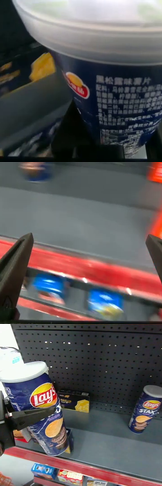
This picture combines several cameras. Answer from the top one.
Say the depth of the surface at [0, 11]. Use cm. 34.1 cm
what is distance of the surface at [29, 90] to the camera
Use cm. 43.4 cm
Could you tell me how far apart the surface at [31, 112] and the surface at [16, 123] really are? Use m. 0.041 m
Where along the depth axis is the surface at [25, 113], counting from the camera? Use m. 0.388 m
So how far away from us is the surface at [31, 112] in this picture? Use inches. 15.4 in
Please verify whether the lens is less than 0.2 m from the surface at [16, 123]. no
